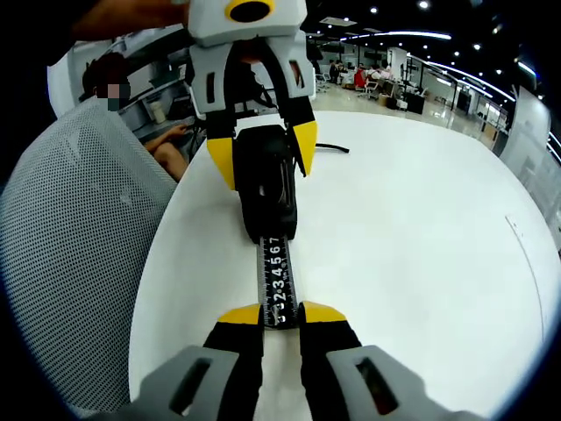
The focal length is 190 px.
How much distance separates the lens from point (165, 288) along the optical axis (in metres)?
0.135

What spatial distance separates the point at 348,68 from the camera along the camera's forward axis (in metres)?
3.795

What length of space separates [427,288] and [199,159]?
1.207ft

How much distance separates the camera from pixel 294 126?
0.136 metres

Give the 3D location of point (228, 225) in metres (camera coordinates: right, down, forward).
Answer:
(-0.057, 0.009, 0.184)

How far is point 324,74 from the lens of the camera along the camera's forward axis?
379.0 centimetres

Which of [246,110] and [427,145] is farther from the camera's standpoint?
[246,110]

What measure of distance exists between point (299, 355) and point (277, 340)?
19mm

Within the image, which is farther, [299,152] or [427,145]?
[427,145]

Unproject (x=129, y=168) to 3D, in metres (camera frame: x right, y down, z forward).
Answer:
(-0.206, -0.064, 0.176)

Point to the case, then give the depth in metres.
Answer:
(267,188), 0.131 metres

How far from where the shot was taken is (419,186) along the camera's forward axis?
21.4cm

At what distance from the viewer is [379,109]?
2.981m

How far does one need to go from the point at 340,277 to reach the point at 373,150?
24.5 centimetres

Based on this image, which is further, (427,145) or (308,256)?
(427,145)

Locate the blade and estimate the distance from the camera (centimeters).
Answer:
[278,281], 12.6 centimeters

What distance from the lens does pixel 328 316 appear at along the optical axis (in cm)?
8.6

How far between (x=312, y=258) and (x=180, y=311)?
123 millimetres

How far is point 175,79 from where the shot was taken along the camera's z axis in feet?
2.565
